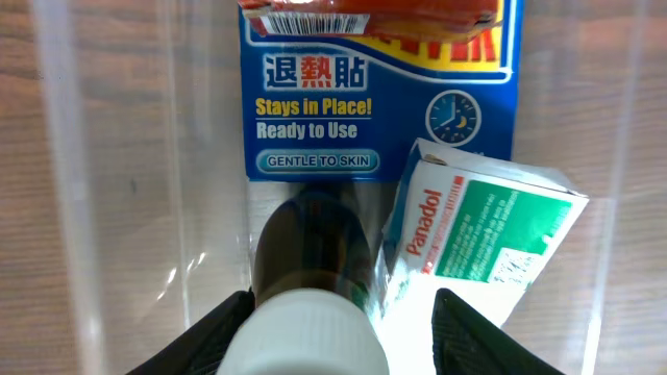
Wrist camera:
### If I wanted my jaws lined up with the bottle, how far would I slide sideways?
0.4 cm to the left

